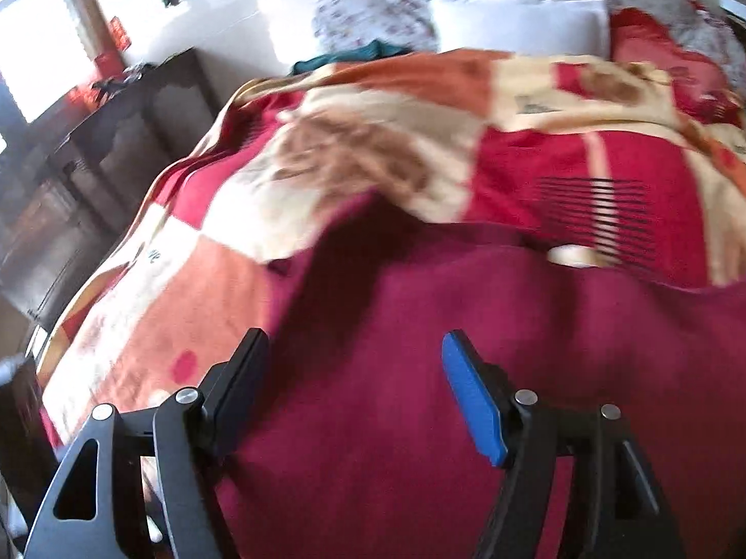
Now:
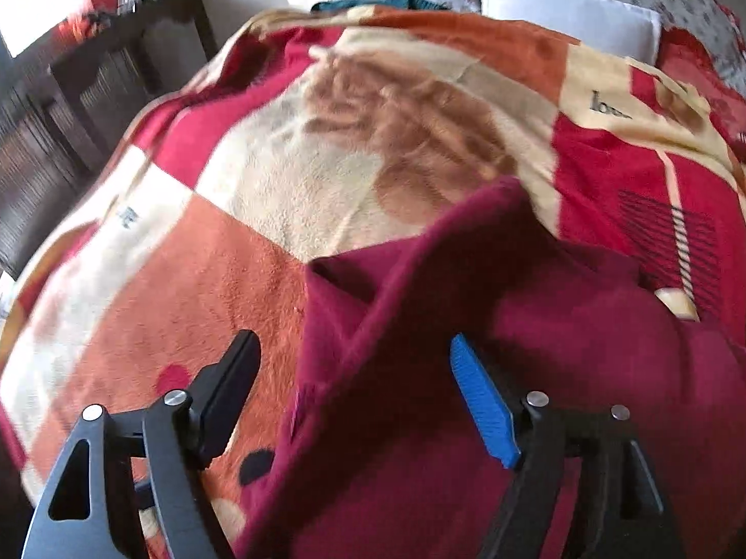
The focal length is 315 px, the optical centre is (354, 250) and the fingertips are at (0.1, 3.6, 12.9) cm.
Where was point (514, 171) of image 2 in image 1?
[429, 183]
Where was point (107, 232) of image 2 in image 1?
[137, 268]
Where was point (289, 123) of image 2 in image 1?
[263, 174]
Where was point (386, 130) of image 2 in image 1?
[330, 169]
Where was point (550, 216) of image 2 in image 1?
[449, 211]
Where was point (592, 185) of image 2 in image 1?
[511, 179]
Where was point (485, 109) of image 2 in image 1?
[408, 139]
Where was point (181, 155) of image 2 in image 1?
[190, 206]
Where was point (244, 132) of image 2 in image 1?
[233, 184]
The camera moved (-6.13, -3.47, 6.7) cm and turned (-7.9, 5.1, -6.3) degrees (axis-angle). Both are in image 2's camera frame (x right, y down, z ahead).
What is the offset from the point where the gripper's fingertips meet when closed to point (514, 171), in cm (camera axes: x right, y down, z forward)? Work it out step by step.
Match in image 1: (429, 183)
Lens distortion: too large to triangulate
Estimated depth ≈ 19.6 cm
Right of the camera ≈ 11.3 cm
Down from the camera ≈ -5.6 cm
Offset = (right, down, depth) − fingertips = (11.3, -5.6, 19.6) − (0.1, 3.6, 12.9) = (11.2, -9.2, 6.7) cm
Between the fingers? no
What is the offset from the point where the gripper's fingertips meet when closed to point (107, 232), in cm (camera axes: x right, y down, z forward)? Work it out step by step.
Match in image 1: (137, 268)
Lens distortion: too large to triangulate
Estimated depth ≈ 23.0 cm
Right of the camera ≈ -23.5 cm
Down from the camera ≈ -1.7 cm
Offset = (right, down, depth) − fingertips = (-23.5, -1.7, 23.0) − (0.1, 3.6, 12.9) = (-23.6, -5.3, 10.1) cm
Between the fingers? no
